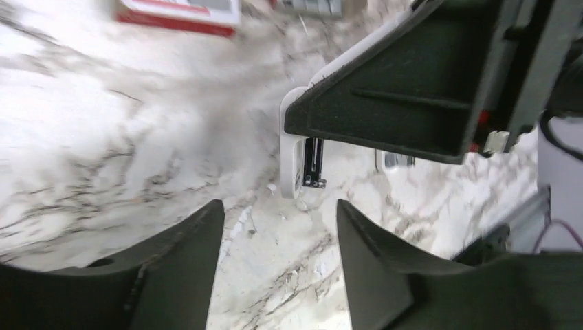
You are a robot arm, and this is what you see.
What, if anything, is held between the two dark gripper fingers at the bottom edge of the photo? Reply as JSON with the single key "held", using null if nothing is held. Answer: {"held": null}
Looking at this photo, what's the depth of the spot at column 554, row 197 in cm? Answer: Approximately 62.4 cm.
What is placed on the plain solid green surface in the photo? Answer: The surface isn't green; it's white with marble-like veins
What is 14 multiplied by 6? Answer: 84
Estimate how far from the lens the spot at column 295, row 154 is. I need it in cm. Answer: 16.0 cm from the camera.
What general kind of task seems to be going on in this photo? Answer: Handling small items on a tabletop
